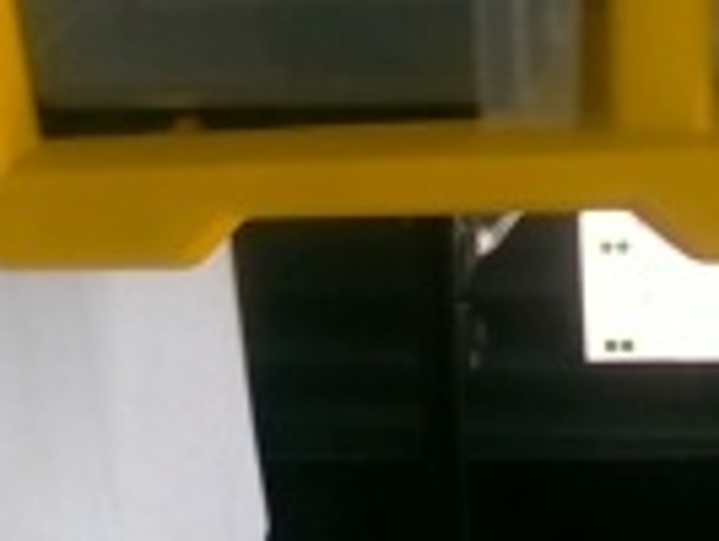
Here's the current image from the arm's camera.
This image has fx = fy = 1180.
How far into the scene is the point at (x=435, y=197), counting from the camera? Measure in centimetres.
16.3 centimetres
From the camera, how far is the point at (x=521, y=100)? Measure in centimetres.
15.7 centimetres
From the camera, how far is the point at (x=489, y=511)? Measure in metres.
1.289 metres
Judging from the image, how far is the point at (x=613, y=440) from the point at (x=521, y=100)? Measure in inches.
47.7 inches
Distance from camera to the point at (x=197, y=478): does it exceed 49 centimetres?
nope
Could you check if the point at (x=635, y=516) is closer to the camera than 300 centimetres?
yep
